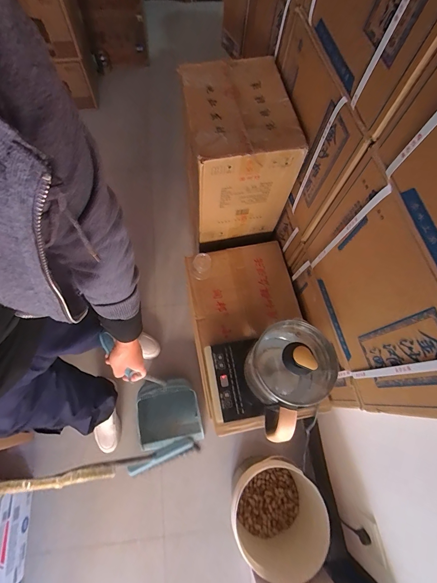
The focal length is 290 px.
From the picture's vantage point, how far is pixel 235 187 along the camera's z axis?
0.660 m

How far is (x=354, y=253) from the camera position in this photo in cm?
54.8

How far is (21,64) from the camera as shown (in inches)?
5.66

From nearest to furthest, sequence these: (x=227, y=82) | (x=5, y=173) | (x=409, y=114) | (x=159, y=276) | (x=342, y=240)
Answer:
1. (x=5, y=173)
2. (x=409, y=114)
3. (x=342, y=240)
4. (x=227, y=82)
5. (x=159, y=276)

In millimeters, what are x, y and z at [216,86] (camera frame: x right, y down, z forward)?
(-4, -472, 637)

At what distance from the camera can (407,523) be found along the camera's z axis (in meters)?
0.714

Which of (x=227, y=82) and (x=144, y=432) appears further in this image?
(x=144, y=432)

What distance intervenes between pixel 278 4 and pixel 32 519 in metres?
1.675

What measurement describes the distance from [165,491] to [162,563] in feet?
0.655

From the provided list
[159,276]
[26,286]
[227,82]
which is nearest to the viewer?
[26,286]

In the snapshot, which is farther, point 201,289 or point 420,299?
point 201,289

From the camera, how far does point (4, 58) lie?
0.139m

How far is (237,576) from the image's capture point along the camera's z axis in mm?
984

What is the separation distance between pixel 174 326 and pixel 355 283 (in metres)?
0.854

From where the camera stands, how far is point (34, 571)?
100.7cm

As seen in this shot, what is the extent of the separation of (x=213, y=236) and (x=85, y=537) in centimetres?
110.7

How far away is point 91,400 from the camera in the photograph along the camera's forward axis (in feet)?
2.800

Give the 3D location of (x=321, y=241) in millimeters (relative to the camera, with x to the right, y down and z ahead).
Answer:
(225, -115, 655)

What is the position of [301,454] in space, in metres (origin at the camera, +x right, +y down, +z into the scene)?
(0.280, 0.555, 1.087)

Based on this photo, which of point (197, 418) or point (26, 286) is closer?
point (26, 286)

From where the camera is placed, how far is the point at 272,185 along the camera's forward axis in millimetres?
673

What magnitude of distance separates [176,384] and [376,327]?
2.602 feet

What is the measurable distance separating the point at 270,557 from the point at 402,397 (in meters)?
0.818
